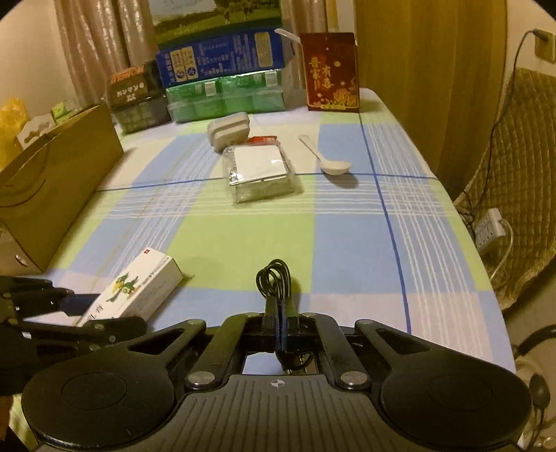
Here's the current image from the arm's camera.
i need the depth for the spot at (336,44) 359 mm.
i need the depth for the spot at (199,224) 281 mm.
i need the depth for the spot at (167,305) 205 mm.
